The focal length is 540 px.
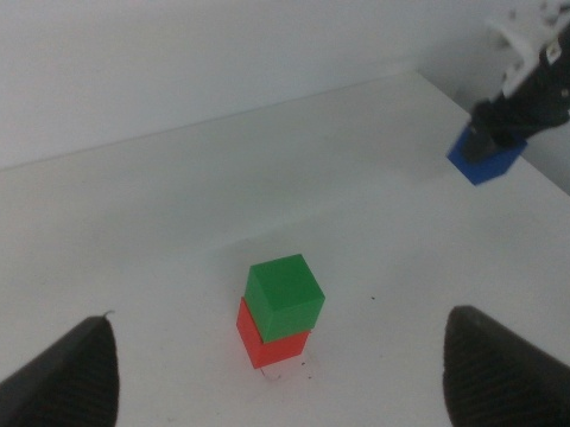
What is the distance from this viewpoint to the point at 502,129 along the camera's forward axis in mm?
514

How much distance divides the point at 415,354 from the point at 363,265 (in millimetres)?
118

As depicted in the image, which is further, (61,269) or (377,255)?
(377,255)

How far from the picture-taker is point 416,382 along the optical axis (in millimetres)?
536

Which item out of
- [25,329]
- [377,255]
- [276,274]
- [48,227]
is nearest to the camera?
[276,274]

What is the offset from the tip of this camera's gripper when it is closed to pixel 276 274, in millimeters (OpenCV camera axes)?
(-7, 22, 346)

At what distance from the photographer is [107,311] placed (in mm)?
529

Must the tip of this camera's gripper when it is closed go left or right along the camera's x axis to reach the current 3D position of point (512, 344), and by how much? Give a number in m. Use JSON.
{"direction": "right", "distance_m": 0.042}

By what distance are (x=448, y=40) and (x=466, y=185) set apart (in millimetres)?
341

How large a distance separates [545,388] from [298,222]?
22.79 inches

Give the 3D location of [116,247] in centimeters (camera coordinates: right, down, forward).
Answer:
(-18.6, 3.8, 58.9)

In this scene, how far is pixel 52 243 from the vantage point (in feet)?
1.887

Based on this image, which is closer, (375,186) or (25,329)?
(25,329)

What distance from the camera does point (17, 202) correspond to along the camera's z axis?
60.6 cm

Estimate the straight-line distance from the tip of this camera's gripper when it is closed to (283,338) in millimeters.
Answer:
376

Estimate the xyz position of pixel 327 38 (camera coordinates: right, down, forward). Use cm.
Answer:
(6.2, -25.9, 80.0)

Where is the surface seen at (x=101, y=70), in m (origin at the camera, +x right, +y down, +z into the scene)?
(-0.214, -0.167, 0.622)

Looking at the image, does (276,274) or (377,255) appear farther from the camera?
(377,255)

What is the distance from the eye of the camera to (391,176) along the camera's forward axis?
0.752 metres

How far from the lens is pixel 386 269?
0.631 m

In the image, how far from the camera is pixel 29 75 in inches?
22.60

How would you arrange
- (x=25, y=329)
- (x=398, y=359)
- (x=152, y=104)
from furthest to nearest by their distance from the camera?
(x=152, y=104), (x=398, y=359), (x=25, y=329)

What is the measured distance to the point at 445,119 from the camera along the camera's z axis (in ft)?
2.858

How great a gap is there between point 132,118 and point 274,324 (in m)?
0.376

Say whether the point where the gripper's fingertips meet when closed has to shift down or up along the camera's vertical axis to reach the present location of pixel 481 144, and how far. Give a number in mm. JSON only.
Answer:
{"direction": "up", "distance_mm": 98}

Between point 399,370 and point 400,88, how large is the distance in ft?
1.743

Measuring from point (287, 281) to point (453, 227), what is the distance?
1.055ft
